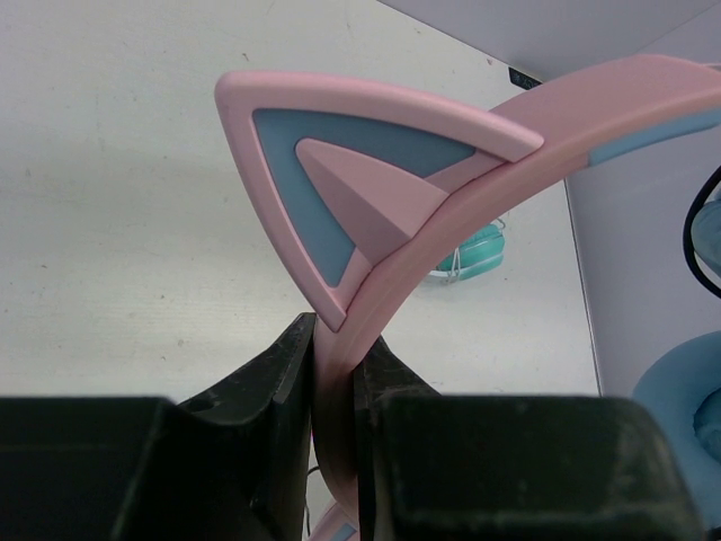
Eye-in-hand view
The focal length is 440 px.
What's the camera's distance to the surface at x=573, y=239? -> 30.7 inches
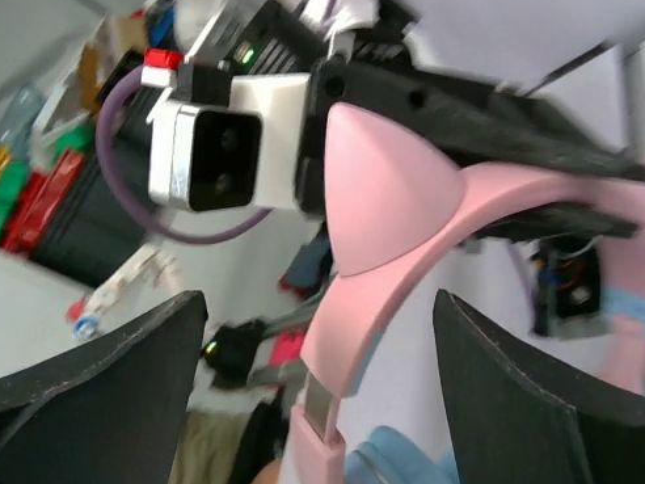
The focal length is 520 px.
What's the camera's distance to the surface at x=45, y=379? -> 3.1 inches
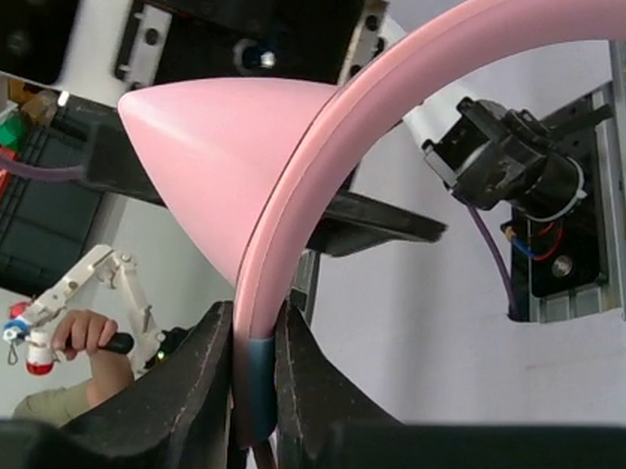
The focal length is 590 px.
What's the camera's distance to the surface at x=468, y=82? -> 30.7 inches
